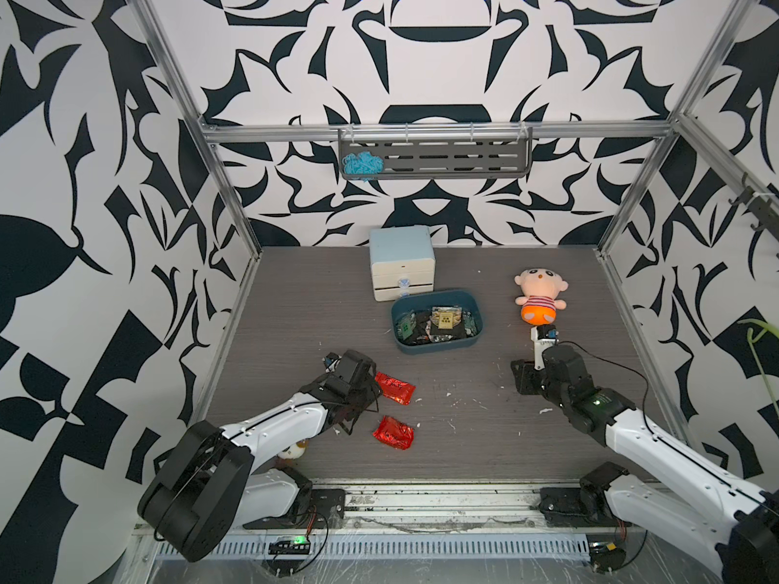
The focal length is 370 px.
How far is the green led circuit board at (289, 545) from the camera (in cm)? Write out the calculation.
Physical size ≈ 8.3 cm
Opposite edges: (268, 545), (310, 545)
Size in pixels = 310 − 268 = 42 px
Distance from the camera = focal length × physical size ÷ size in pixels = 370 × 8.3 ÷ 42 = 73.1 cm
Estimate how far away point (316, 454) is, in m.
0.830
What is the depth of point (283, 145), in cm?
98.7
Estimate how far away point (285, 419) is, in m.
0.541
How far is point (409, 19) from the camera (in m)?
0.774
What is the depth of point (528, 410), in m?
0.888
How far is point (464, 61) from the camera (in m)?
0.826
